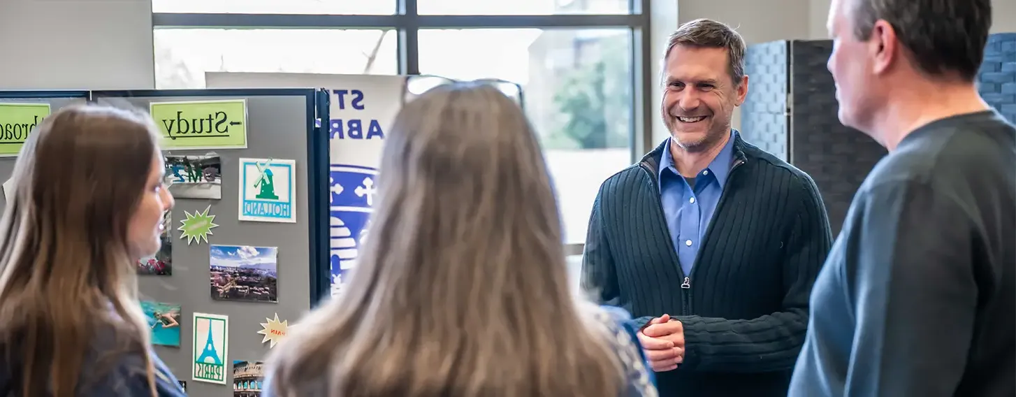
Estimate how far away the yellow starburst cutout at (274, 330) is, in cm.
204.9
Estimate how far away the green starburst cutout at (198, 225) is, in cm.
205.3
